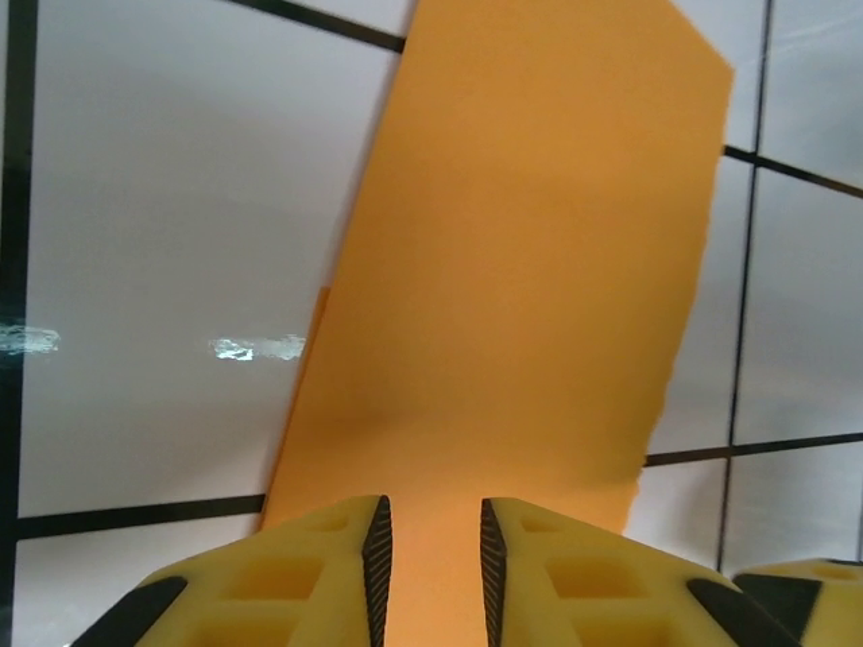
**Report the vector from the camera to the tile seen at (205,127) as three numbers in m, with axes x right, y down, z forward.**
(-0.042, -0.038, 0.100)

